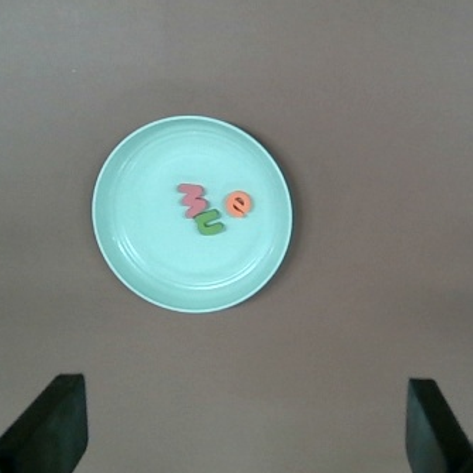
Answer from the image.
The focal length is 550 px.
### Work out how far left or right the blue plate located at (181, 267) is from the claw.
9.5 centimetres to the left

### Depth estimate for the blue plate located at (181, 267), please.
56.8 centimetres

